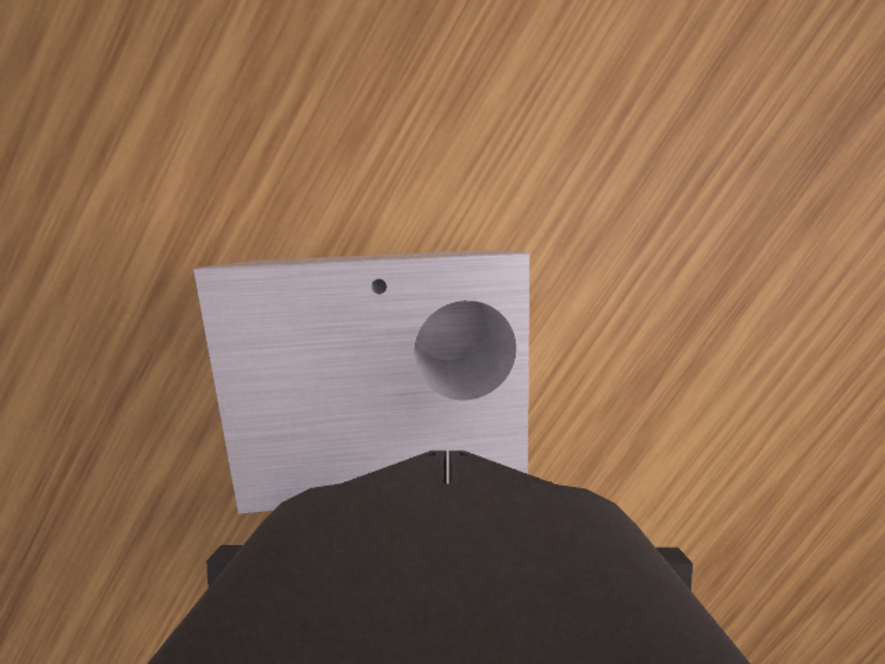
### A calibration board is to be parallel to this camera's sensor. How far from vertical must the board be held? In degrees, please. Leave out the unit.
76

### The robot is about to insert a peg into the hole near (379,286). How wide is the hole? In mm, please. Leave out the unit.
5

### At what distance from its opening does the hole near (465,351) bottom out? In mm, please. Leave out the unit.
54

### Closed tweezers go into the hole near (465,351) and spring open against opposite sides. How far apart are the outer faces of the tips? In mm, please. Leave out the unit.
39

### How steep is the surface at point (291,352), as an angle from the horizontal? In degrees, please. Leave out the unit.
0

